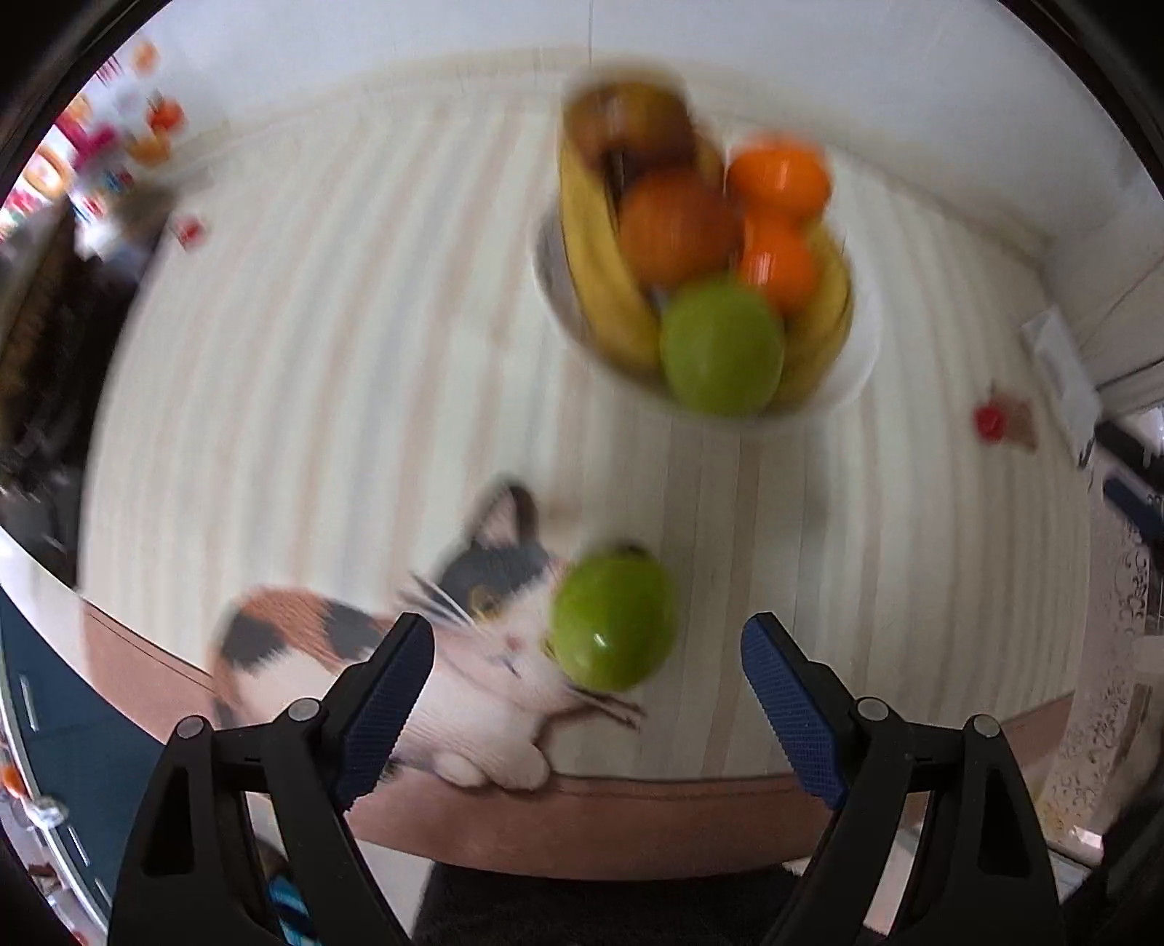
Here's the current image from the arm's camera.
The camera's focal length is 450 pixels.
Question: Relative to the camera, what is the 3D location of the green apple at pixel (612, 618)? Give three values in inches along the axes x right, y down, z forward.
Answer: (0.4, 1.9, 6.6)

